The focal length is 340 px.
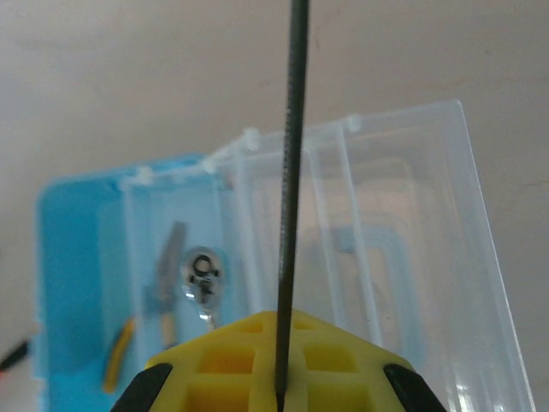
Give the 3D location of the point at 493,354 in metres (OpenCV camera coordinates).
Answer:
(0.178, 0.119, 0.269)

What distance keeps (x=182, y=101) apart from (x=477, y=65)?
0.912 ft

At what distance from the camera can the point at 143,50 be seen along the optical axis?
35.1cm

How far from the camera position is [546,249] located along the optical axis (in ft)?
0.90

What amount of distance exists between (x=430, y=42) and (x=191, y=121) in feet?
0.78

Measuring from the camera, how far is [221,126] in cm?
32.7

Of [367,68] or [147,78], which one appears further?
[147,78]

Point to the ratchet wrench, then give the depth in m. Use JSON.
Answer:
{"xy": [203, 275], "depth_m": 0.216}

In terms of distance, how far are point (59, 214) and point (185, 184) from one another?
10.8cm

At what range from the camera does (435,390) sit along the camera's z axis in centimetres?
27.1

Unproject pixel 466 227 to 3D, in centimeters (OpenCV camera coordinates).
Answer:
(16.4, 1.9, 28.4)

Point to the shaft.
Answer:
(297, 129)

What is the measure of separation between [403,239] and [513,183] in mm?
104

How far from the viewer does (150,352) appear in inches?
11.94

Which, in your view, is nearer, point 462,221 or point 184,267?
point 184,267

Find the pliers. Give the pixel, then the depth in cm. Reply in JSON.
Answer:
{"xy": [164, 293], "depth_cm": 30.7}

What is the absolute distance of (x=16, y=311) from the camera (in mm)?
332

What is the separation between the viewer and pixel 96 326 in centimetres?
30.5

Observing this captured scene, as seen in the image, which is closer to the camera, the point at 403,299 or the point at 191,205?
the point at 403,299

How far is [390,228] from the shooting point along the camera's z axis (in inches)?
11.51
